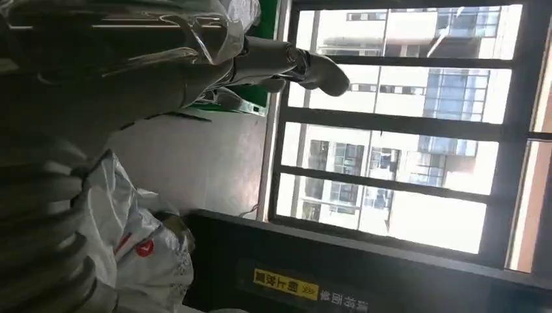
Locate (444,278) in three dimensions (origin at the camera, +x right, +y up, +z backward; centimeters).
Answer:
(18.0, -13.3, -30.5)

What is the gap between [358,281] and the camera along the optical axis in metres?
0.336

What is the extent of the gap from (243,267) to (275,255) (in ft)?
0.176

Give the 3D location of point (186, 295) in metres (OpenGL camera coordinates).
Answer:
(-0.145, -0.211, -0.425)

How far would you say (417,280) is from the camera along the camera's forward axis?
0.314m

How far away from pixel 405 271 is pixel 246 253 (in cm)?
20.5

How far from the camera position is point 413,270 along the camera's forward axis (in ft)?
1.034

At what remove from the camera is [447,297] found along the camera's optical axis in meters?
0.304

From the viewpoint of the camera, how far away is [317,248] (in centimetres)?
35.3

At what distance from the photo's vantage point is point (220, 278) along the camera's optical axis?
40.5 centimetres

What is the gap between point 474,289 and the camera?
295 mm

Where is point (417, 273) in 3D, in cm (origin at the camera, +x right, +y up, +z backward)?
(15.5, -13.1, -31.4)

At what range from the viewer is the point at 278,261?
1.220ft

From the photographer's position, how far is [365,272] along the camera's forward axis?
33.3cm

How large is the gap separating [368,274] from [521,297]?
0.151 m
